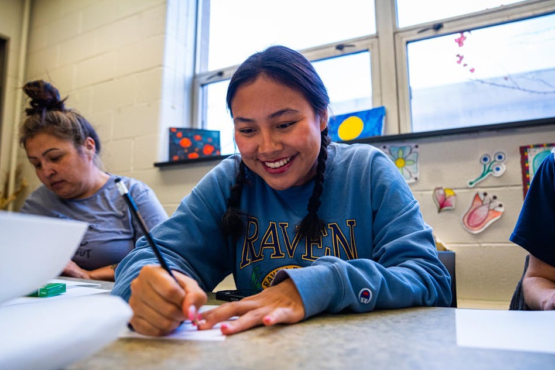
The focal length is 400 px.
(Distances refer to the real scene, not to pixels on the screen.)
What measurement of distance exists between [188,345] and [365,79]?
5.96 feet

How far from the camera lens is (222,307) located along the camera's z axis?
57 cm

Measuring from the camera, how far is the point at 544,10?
5.50 ft

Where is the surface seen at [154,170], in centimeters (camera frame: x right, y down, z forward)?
(-72, -9, 236)

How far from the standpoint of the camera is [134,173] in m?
2.43

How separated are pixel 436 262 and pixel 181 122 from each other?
6.66ft

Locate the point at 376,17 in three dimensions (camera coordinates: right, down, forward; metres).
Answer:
(0.50, -0.84, 2.04)

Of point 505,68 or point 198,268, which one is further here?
point 505,68

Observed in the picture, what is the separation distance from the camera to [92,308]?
340 mm

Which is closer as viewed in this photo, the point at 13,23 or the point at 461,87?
the point at 461,87

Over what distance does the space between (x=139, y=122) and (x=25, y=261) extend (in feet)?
7.31

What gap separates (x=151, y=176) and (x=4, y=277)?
82.7 inches

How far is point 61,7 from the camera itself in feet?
9.69

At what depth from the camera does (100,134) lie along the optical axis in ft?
8.54

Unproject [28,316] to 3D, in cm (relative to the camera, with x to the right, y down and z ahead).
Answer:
(-20, 11, 33)

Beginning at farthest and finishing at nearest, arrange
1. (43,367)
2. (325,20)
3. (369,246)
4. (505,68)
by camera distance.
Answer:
(325,20) → (505,68) → (369,246) → (43,367)

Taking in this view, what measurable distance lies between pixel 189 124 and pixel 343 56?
1039mm

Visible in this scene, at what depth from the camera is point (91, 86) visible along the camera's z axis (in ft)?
8.80

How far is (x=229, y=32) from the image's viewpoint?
2.57m

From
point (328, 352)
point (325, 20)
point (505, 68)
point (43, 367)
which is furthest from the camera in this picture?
point (325, 20)

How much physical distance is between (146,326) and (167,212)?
6.00 feet

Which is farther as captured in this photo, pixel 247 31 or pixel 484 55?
pixel 247 31

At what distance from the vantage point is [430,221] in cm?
164
